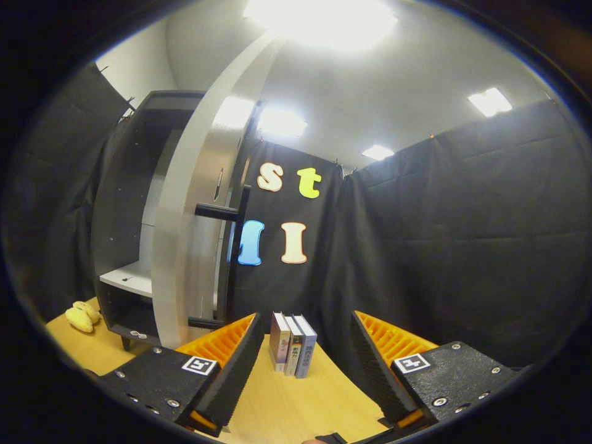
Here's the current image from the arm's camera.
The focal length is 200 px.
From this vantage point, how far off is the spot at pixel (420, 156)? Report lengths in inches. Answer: Close to 33.2 inches.
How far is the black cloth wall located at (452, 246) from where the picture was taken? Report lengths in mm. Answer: 581 millimeters from the camera.
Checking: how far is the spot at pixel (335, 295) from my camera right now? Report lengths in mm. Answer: It's roughly 1124 millimeters from the lens.
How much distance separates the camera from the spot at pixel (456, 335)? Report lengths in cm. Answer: 42.2 centimeters.
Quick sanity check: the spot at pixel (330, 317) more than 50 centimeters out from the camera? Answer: yes
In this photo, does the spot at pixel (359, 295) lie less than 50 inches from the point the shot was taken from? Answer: yes
